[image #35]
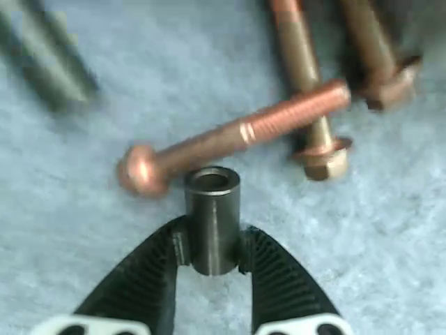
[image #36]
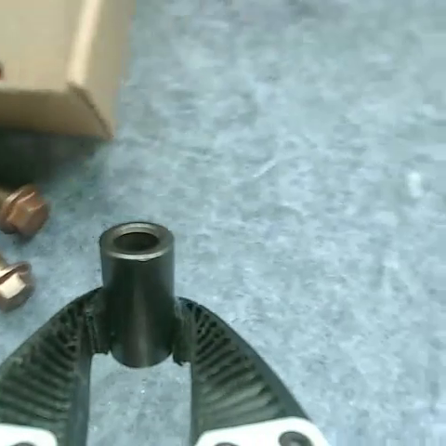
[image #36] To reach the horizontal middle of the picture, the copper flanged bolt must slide right.
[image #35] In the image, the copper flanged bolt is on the right.
